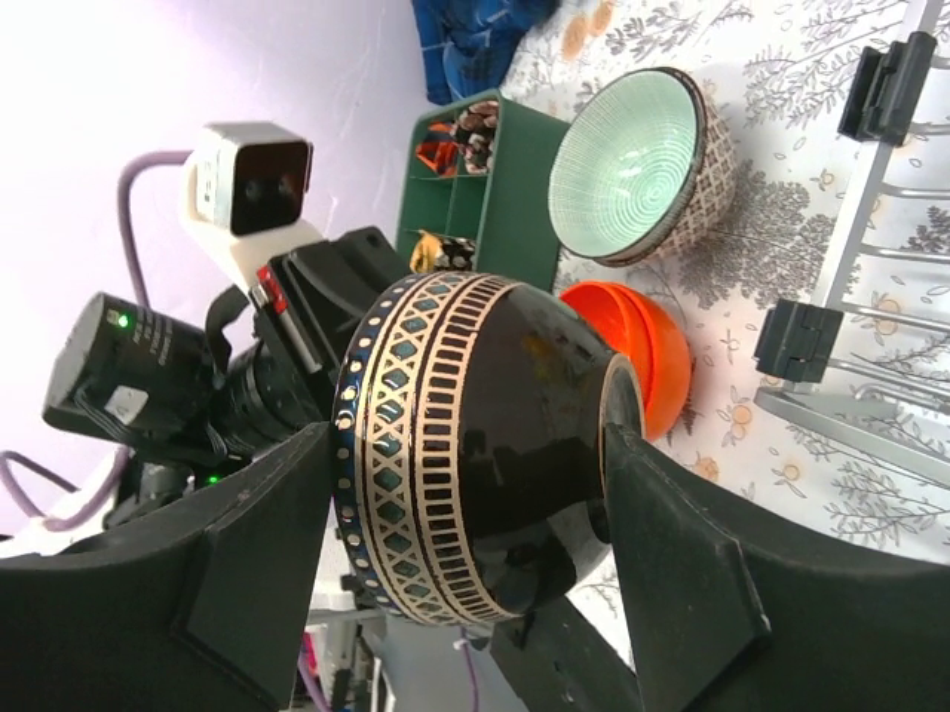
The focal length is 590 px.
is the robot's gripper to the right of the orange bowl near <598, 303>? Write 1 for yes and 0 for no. 0
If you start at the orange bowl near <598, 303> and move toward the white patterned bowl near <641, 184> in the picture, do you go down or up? up
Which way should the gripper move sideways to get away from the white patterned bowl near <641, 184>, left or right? left
